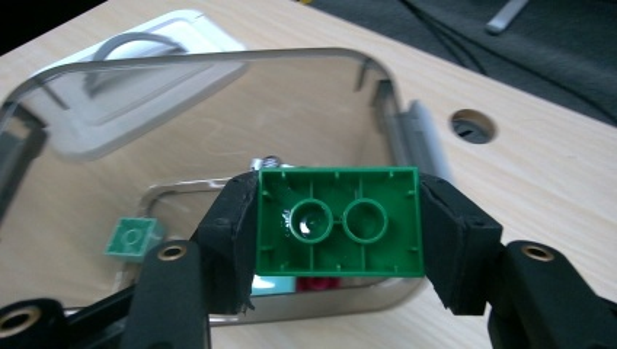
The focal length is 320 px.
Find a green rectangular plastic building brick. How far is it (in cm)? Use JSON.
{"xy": [339, 223], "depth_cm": 8.8}
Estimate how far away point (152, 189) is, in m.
0.303
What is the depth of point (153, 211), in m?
0.293
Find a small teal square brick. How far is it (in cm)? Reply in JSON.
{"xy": [137, 236], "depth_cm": 25.6}
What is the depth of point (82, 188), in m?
0.305
